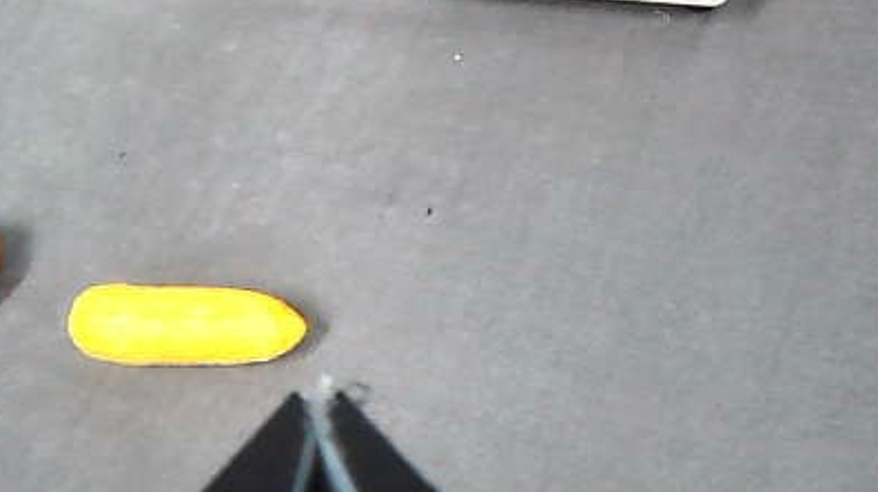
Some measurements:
Edge to edge, the yellow corn cob spans 4 cm.
Measured along its longest side, the yellow corn cob is about 13 cm.
The camera's distance to the yellow corn cob comes out to 53 cm.
